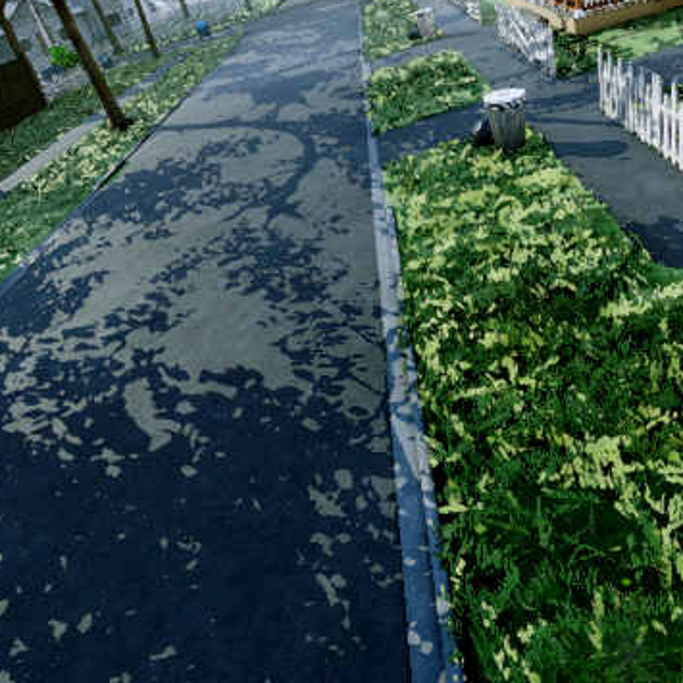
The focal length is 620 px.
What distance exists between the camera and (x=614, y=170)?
8252 mm

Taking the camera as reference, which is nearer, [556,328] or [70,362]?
[556,328]

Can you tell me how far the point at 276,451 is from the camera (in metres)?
5.83

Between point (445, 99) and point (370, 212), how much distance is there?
5083mm

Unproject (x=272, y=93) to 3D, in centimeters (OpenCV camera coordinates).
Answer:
(-222, -809, 1927)

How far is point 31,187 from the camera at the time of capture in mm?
16452

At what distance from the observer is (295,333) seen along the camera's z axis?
733cm

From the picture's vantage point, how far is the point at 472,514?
15.2ft

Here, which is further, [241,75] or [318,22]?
[318,22]

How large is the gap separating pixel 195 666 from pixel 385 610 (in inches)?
51.3

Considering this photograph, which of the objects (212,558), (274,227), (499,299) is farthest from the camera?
(274,227)

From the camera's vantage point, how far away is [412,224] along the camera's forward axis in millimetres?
8757

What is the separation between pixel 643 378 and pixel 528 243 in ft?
8.56

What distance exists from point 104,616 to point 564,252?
5738mm

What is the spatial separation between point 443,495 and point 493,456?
498 millimetres

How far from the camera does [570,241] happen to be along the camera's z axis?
22.8 ft

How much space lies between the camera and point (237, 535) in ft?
17.0

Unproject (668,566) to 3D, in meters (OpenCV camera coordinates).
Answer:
(2.10, 1.41, 4.04)

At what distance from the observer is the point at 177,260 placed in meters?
10.0

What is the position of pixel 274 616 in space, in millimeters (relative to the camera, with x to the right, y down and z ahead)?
(-446, 1855, 4523)

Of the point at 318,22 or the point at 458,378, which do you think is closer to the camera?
the point at 458,378

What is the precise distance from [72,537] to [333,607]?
2575mm

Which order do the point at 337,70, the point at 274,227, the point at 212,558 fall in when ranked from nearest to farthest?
1. the point at 212,558
2. the point at 274,227
3. the point at 337,70
